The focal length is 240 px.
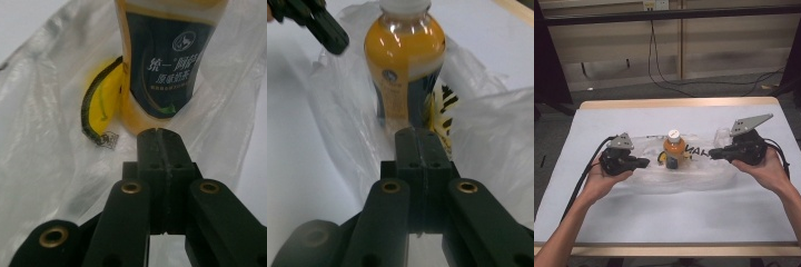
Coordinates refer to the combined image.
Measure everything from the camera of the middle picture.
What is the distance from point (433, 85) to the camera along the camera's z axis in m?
0.195

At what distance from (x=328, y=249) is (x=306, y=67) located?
0.336m

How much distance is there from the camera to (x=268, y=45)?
373 mm

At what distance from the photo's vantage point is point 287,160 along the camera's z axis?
254 millimetres

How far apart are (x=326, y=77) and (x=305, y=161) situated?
0.131 meters

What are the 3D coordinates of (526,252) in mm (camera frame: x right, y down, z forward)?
(25, 23, 48)

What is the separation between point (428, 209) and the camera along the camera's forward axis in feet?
0.264

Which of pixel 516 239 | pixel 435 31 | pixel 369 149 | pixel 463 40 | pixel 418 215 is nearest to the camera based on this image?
pixel 516 239

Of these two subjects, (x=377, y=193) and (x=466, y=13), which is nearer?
(x=377, y=193)

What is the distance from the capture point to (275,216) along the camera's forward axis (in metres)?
0.220

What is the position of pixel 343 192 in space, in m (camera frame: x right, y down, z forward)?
(-0.056, 0.057, 0.233)

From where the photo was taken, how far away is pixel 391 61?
0.161m

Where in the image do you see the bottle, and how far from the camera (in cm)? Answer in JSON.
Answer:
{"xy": [405, 61], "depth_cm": 16.0}

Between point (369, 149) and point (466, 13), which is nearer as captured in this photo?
point (369, 149)

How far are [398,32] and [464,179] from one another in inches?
4.47

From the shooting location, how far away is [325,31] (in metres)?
0.233

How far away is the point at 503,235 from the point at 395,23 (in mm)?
139

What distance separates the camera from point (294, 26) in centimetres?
40.3
